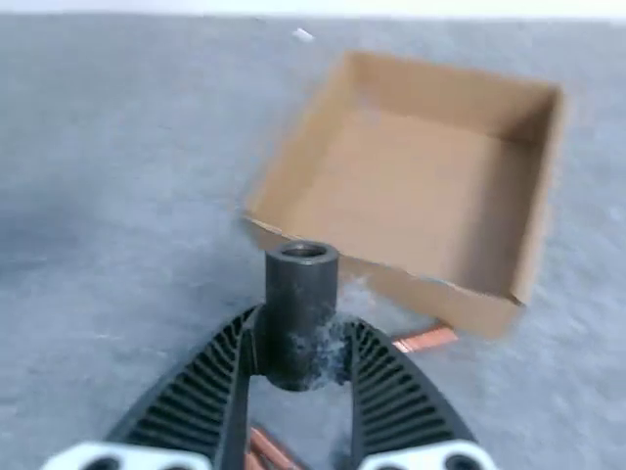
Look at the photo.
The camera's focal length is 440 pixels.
camera distance: the sleeve seen at x=301, y=295 less than pixel x=134, y=417?
[A] No
[B] Yes
A
Camera distance of pixel x=60, y=248?
[A] 32.3 centimetres
[B] 56.8 centimetres
[C] 18.4 centimetres
[D] 100.0 centimetres
A
How far away does pixel x=190, y=441 sit from the point where this was shot?
[A] 8.1 centimetres
[B] 5.7 centimetres
A
Please tell me the depth of pixel x=518, y=422 as seen from the camera.
[A] 63.9 centimetres
[B] 108.6 centimetres
[C] 22.1 centimetres
[D] 37.6 centimetres
C
Depth-wise, which is further back, pixel x=417, y=449 or pixel x=76, y=433?
[A] pixel x=76, y=433
[B] pixel x=417, y=449
A
